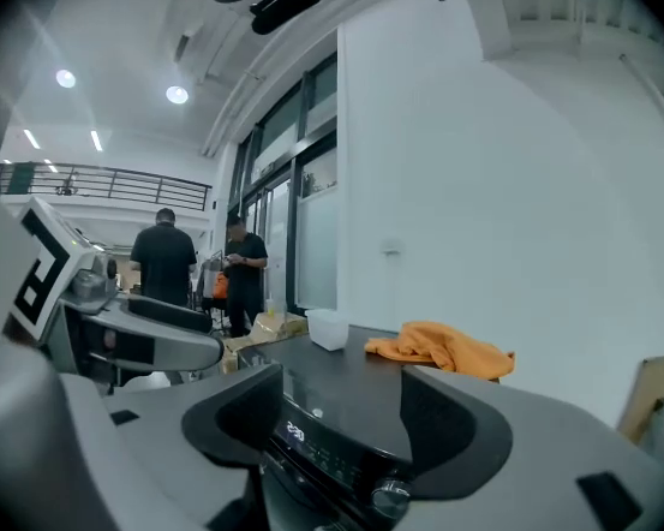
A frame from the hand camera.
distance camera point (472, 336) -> 65.8 cm
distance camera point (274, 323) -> 150.6 cm
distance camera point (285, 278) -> 220.6 cm
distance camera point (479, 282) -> 66.4 cm
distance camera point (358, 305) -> 110.3 cm
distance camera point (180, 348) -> 9.3 cm
